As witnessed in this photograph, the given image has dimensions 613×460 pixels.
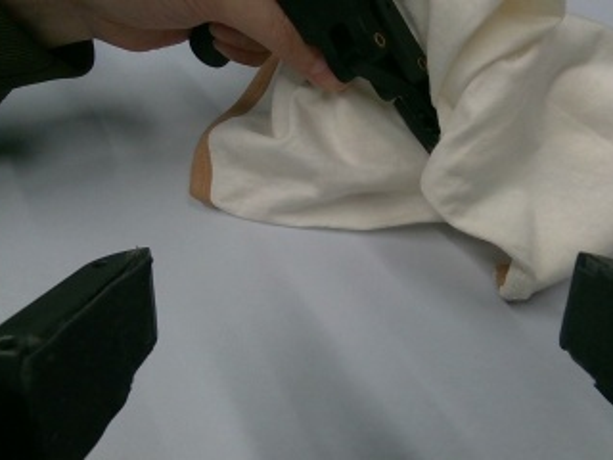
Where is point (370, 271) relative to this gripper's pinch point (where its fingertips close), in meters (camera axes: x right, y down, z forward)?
(0.015, 0.011, 0.060)

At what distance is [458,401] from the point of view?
13.7 cm

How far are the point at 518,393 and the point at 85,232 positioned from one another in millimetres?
206

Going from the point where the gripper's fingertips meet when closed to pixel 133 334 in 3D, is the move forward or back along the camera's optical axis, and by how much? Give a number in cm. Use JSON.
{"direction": "back", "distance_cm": 2.9}

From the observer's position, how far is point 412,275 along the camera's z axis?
16.8cm

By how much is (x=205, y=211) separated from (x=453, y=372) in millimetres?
133

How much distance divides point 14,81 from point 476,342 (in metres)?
0.25

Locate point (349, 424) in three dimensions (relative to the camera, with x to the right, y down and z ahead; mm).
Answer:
(15, 65, 139)

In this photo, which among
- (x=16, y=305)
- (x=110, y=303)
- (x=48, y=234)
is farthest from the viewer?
(x=48, y=234)

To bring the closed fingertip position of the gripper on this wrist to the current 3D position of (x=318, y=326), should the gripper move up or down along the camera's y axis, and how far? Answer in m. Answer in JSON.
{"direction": "down", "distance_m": 0.031}

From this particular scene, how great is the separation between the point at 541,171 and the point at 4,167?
29.4 cm

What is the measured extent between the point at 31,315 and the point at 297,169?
0.439ft

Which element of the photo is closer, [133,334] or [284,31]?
[133,334]

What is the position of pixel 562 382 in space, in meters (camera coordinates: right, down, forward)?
(0.085, 0.050, 0.135)

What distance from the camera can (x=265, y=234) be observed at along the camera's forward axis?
0.19 meters

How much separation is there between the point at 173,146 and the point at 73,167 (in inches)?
2.41

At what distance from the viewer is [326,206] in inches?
7.61

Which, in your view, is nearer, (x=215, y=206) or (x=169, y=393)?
(x=169, y=393)

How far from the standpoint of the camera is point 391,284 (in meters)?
0.17

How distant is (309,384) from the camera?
15.0 cm

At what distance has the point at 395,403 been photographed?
0.461ft

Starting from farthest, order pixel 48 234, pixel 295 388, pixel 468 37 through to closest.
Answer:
pixel 48 234
pixel 295 388
pixel 468 37

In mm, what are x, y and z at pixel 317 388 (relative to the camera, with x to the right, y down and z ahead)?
(4, 56, 148)

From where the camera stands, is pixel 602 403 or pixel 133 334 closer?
pixel 133 334

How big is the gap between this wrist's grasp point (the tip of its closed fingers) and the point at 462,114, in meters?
0.06

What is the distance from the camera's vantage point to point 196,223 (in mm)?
205

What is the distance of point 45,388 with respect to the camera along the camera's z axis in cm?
6.0
